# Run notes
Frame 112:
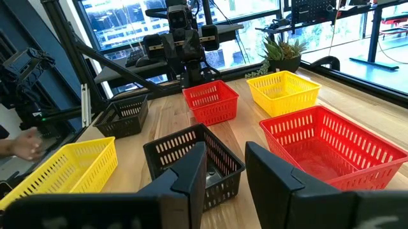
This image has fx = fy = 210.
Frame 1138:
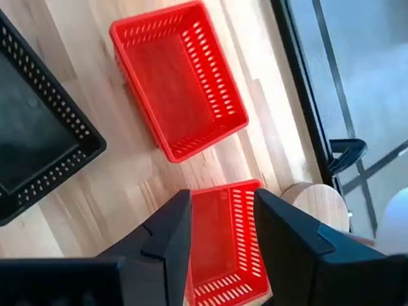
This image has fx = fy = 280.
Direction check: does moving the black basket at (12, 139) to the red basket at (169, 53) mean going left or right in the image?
right
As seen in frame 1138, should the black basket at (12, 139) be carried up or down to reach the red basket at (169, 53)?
up
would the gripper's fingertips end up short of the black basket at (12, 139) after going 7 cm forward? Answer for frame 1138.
yep
